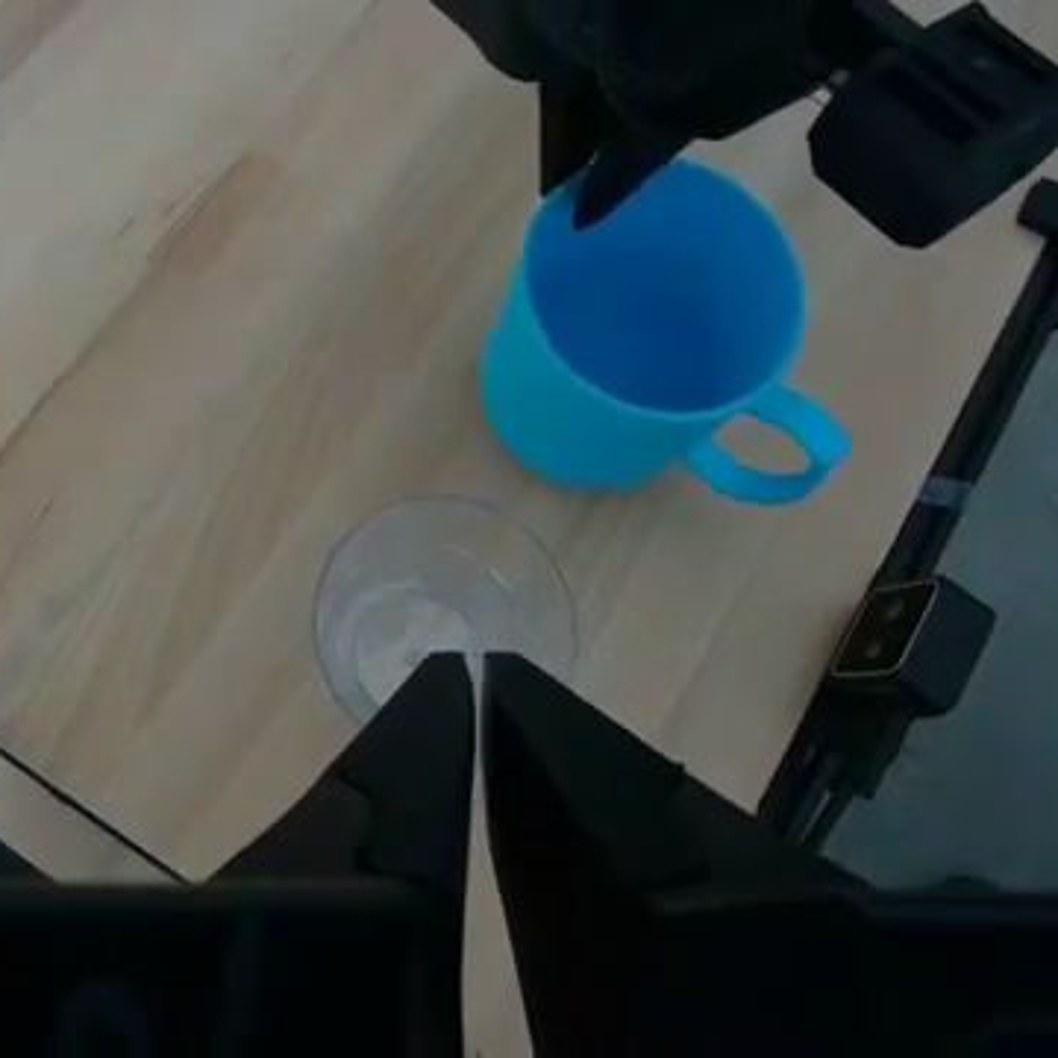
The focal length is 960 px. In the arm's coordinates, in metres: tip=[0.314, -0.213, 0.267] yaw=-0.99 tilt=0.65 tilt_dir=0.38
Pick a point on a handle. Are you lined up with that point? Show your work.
Handle: pixel (783, 409)
Going straight down, the gripper lands at: (314, 786)
Error right in the image ≈ 0.132 m
Error up in the image ≈ 0.107 m
Image right, in the arm's axes = (cos(yaw), sin(yaw)) = (cos(-0.99), sin(-0.99)) = (0.549, -0.836)
Image up, in the arm's axes = (-sin(yaw), cos(yaw)) = (0.836, 0.549)
Move = error right * image right + error up * image up = 0.132 * (0.549, -0.836) + 0.107 * (0.836, 0.549) = (0.162, -0.052) m
Target = tip + move = (0.314, -0.213) + (0.162, -0.052) = (0.476, -0.265) m
Distance to move = sqrt(0.162^2 + (-0.052)^2) = 0.170 m
Lined up (within 0.02 m)? 0.170 >= 0.02, so no
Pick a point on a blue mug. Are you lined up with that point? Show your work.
Blue mug: pixel (653, 318)
Going straight down, the gripper lands at: (314, 786)
Error right in the image ≈ 0.113 m
Error up in the image ≈ 0.159 m
Image right, in the arm's axes = (cos(yaw), sin(yaw)) = (cos(-0.99), sin(-0.99)) = (0.549, -0.836)
Image up, in the arm's axes = (-sin(yaw), cos(yaw)) = (0.836, 0.549)
Move = error right * image right + error up * image up = 0.113 * (0.549, -0.836) + 0.159 * (0.836, 0.549) = (0.195, -0.007) m
Target = tip + move = (0.314, -0.213) + (0.195, -0.007) = (0.509, -0.220) m
Distance to move = sqrt(0.195^2 + (-0.007)^2) = 0.195 m
Lined up (within 0.02 m)? 0.195 >= 0.02, so no
